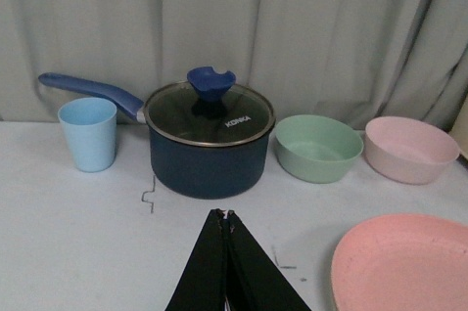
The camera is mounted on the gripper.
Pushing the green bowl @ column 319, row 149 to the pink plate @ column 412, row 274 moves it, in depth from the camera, closer
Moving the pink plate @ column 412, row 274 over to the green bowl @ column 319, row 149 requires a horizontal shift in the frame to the left.
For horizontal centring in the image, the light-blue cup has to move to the right.
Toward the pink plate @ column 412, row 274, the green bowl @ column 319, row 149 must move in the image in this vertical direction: down.
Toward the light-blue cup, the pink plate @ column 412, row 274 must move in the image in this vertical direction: up.
